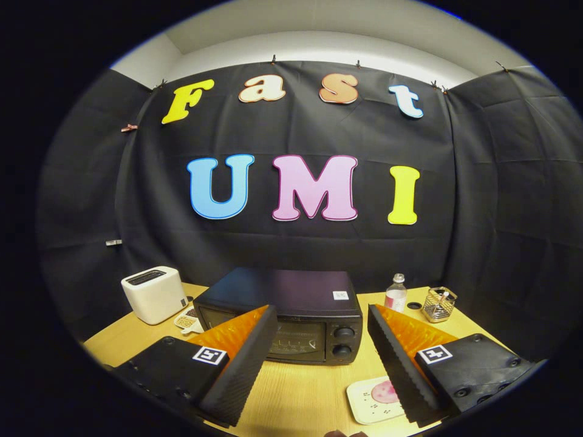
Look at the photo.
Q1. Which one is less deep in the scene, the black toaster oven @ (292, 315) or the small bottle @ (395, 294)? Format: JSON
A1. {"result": "black toaster oven"}

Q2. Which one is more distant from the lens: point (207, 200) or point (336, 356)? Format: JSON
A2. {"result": "point (207, 200)"}

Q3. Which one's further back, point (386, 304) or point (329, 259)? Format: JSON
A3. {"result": "point (329, 259)"}

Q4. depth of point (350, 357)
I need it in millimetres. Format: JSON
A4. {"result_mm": 285}

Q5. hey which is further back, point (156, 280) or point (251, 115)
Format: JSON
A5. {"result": "point (251, 115)"}

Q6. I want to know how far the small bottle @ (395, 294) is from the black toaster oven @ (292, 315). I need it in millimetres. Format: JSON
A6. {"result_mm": 308}

